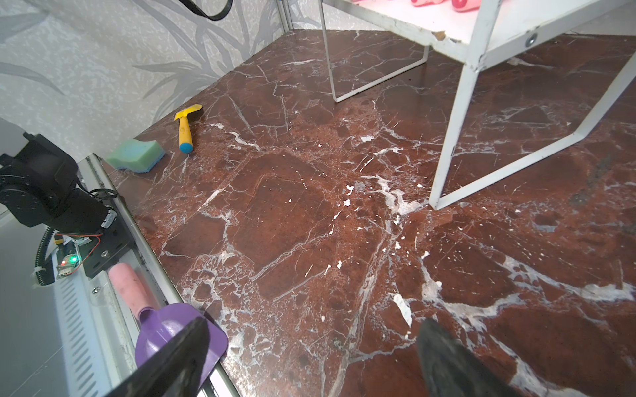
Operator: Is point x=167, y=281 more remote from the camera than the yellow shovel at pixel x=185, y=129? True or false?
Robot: false
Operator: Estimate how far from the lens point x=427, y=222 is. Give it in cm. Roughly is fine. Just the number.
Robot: 26
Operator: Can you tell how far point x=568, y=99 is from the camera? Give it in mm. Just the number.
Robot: 312
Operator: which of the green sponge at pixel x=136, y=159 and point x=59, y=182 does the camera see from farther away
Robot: green sponge at pixel x=136, y=159
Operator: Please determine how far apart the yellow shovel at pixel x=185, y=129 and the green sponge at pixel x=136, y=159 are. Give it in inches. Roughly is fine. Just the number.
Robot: 4
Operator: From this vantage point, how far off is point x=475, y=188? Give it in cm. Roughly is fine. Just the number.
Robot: 27
